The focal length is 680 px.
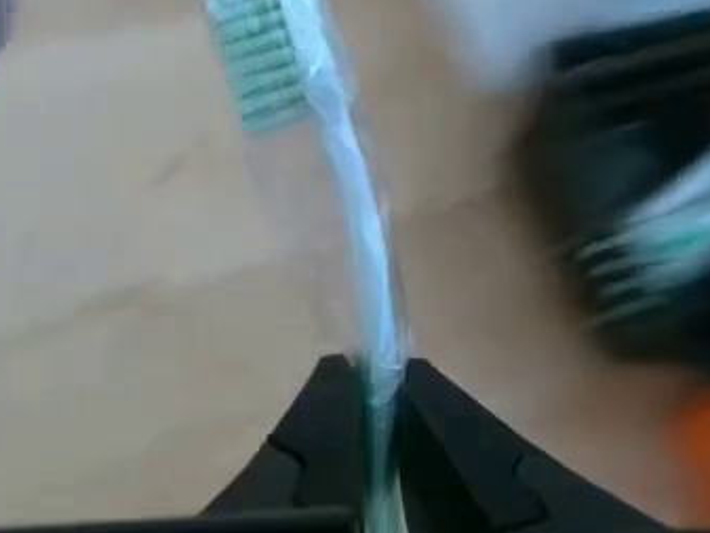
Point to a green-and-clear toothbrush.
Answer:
(357, 196)

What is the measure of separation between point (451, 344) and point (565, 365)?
1.71 inches

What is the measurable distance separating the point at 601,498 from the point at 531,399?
175 millimetres

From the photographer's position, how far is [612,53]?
0.234 metres

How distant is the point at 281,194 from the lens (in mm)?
226

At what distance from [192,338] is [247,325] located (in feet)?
0.057

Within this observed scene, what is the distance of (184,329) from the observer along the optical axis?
20.2cm

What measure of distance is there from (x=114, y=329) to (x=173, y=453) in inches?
1.57

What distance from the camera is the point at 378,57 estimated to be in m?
0.255

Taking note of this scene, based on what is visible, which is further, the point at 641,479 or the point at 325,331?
the point at 641,479

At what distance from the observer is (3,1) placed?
213mm

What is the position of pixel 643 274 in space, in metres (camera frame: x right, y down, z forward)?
(0.096, 0.003, 0.232)

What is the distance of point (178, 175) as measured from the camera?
216mm

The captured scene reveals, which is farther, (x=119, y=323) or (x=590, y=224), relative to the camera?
(x=590, y=224)

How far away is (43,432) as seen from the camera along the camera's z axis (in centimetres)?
18.1

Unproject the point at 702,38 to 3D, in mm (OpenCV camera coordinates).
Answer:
(124, -81, 249)

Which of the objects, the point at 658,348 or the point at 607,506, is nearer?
the point at 607,506

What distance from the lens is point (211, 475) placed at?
193 millimetres
